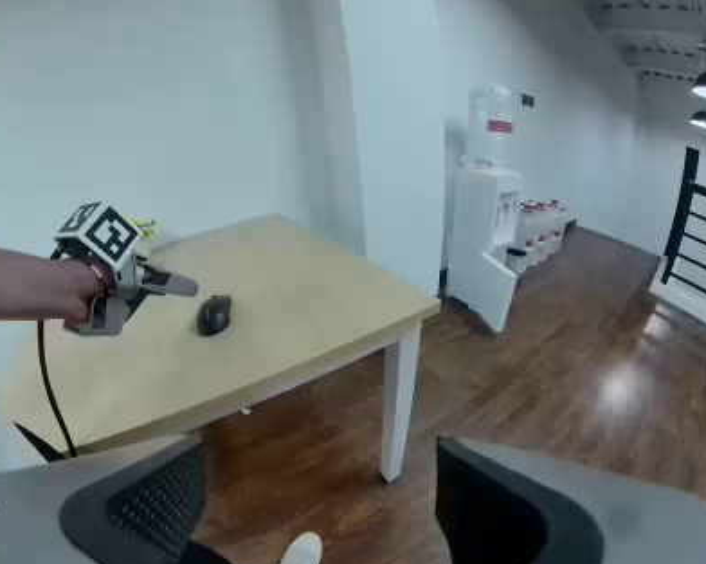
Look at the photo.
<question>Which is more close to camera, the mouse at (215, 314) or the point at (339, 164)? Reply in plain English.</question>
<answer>The mouse at (215, 314) is closer to the camera.</answer>
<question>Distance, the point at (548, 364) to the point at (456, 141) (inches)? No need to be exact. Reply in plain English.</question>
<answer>Approximately 58 inches.</answer>
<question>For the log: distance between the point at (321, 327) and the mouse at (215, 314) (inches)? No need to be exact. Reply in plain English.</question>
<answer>About 7 inches, straight-line.</answer>
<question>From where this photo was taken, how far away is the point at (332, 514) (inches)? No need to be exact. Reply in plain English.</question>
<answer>Roughly 28 inches.</answer>
